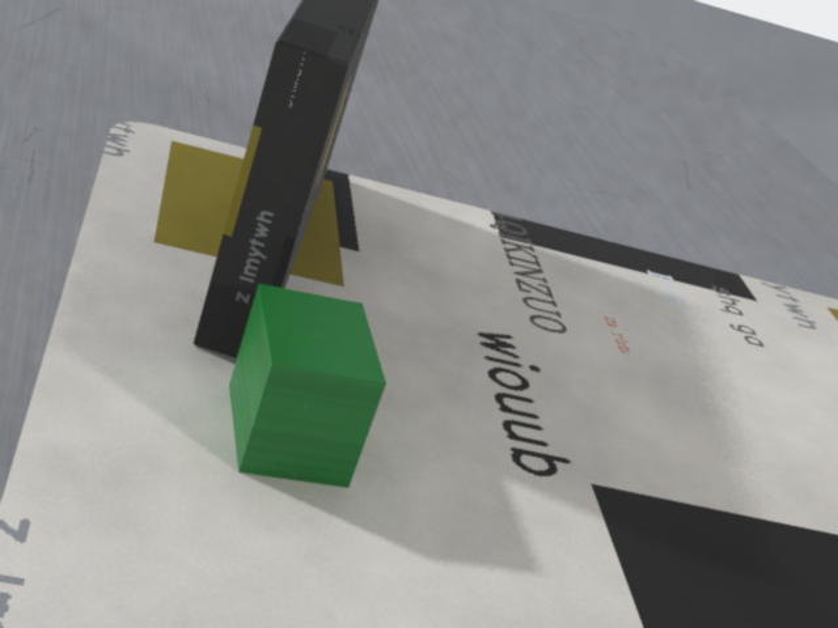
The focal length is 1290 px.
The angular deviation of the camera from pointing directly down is 64°.
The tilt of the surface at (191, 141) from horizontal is 1°.
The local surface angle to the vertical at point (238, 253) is 0°.
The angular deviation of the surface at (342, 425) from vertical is 0°.
